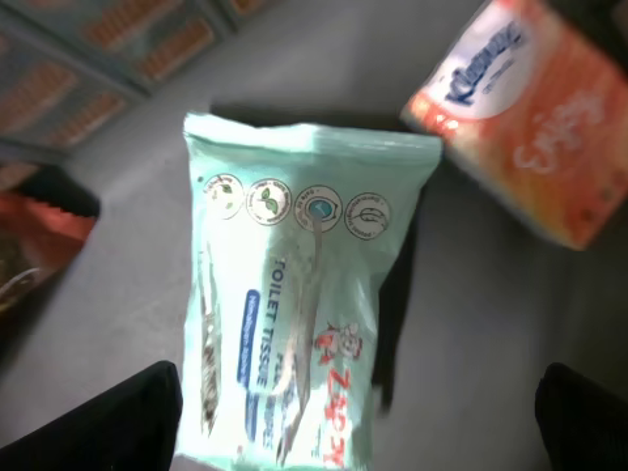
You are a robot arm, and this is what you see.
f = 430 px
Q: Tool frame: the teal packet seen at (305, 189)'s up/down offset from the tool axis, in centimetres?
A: 2.8 cm up
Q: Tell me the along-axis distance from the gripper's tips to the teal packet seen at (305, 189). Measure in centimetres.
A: ~5.1 cm
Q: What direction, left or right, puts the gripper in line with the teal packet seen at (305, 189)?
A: Left
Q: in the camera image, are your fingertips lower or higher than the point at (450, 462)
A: Higher
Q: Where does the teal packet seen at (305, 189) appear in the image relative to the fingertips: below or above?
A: Above
